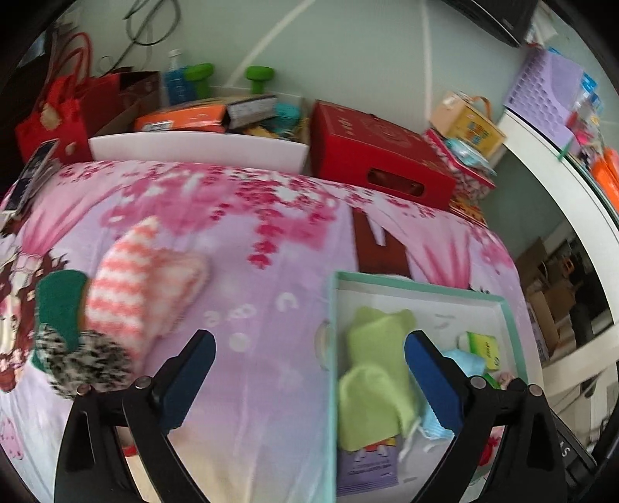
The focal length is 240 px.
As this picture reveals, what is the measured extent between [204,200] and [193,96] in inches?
16.25

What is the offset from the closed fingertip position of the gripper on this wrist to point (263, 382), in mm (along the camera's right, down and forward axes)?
(-37, 61, 47)

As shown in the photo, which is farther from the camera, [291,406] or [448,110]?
[448,110]

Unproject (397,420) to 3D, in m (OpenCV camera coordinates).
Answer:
(0.074, 0.127, 0.156)

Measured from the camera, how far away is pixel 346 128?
1.362ft

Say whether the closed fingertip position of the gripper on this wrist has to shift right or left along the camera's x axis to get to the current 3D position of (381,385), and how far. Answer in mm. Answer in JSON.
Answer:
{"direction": "right", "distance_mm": 55}

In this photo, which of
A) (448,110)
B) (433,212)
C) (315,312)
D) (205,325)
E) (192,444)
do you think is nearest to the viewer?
(192,444)

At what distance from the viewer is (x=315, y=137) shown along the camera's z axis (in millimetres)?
454

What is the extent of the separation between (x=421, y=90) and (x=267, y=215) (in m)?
0.60

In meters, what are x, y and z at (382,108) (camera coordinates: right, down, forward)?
(0.208, -0.446, 0.543)

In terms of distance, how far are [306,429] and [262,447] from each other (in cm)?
4.0

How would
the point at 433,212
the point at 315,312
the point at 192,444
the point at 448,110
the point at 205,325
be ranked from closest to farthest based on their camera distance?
the point at 192,444 → the point at 205,325 → the point at 315,312 → the point at 433,212 → the point at 448,110

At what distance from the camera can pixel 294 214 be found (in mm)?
294

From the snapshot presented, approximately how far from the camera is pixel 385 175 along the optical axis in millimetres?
436

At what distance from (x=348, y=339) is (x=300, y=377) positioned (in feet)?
0.18

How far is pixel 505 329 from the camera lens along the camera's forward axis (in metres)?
0.26

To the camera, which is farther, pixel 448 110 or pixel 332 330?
pixel 448 110

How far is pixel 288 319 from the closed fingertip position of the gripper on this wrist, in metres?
0.09

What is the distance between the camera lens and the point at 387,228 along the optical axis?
0.32 m

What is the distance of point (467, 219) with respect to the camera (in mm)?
525

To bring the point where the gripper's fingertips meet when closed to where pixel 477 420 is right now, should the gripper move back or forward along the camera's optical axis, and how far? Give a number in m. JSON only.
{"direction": "back", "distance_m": 0.084}

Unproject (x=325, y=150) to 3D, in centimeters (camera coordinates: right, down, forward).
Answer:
(3.1, -20.9, 39.3)

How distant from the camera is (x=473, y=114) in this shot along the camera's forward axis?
42.4 centimetres

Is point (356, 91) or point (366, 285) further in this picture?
point (356, 91)

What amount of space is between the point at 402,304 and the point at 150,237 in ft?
0.87

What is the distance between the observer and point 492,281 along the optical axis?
0.33 m

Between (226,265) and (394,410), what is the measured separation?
0.20 metres
